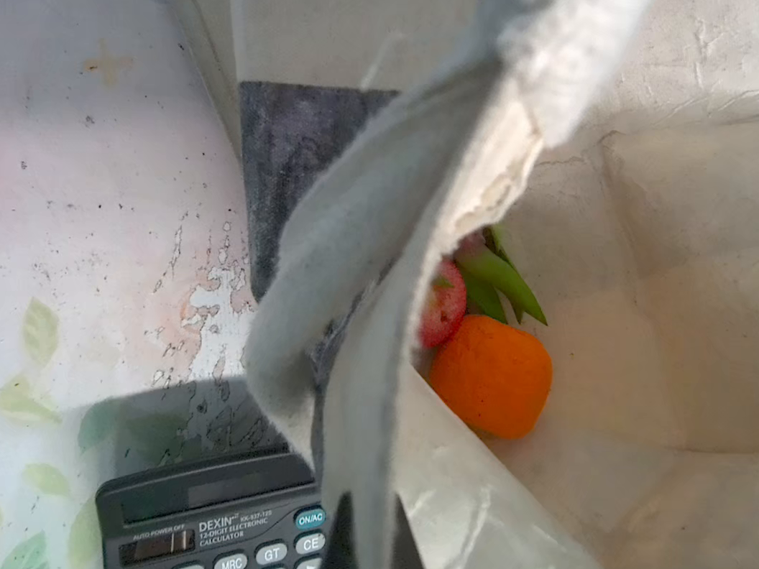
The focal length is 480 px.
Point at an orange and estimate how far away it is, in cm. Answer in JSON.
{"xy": [492, 371], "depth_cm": 26.3}
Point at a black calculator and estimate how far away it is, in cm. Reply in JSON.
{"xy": [214, 532], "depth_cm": 25.2}
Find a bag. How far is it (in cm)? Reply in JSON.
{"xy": [698, 95], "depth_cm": 25.0}
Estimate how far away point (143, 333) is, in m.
0.266
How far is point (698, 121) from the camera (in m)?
0.261
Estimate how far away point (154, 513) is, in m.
0.240
